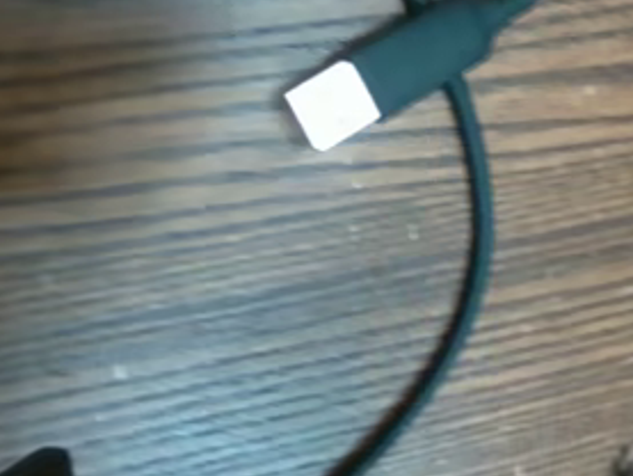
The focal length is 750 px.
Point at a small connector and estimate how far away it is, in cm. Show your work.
Pixel: (394, 67)
Opposite edges: (298, 122), (497, 10)
Size in pixels = sqrt((497 - 298)**2 + (122 - 10)**2) = 228 px
Physical size ~ 4.3 cm
Distance = focal length * physical size / size in pixels = 750 * 4.3 / 228 = 14.1 cm
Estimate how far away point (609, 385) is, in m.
0.182
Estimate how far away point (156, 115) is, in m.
0.134
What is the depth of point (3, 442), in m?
0.141
